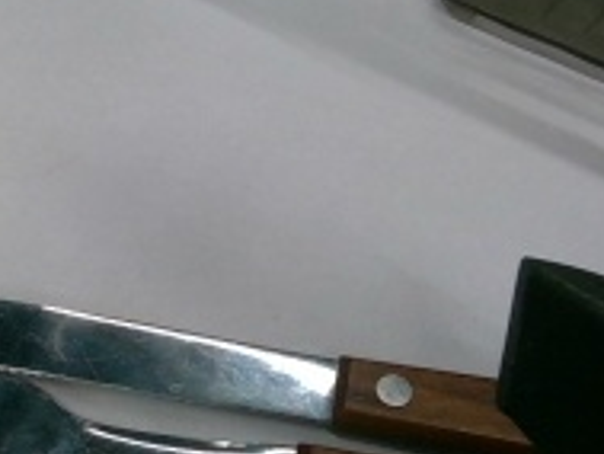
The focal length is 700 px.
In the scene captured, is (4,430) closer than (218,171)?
Yes

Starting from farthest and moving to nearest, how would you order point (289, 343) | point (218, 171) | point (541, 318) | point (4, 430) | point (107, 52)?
point (107, 52), point (218, 171), point (289, 343), point (4, 430), point (541, 318)

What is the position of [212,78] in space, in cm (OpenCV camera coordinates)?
(-2.4, -3.9, 18.3)

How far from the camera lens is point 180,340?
133 millimetres

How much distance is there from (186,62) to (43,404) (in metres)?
0.102

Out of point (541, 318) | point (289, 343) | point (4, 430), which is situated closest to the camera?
point (541, 318)

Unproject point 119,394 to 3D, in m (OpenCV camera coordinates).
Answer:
(-0.034, 0.032, 0.127)

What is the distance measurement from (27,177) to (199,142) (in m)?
0.043

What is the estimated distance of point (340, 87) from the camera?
18.4 centimetres

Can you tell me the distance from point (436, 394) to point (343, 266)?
3.5cm

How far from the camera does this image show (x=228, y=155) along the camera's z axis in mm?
167

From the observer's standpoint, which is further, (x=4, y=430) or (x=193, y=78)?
(x=193, y=78)

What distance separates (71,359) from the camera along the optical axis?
12.8cm

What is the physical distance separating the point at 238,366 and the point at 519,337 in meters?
0.054

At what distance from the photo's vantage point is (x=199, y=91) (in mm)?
180

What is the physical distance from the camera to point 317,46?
0.193m

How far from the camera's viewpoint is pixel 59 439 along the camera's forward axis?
11.9 cm

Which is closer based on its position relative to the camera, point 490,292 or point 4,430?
point 4,430

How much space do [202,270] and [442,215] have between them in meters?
0.054

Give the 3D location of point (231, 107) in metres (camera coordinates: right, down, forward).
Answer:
(-0.018, -0.030, 0.177)

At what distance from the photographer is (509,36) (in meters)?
0.199

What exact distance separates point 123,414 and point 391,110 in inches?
3.94

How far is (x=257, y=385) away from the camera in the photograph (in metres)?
0.129
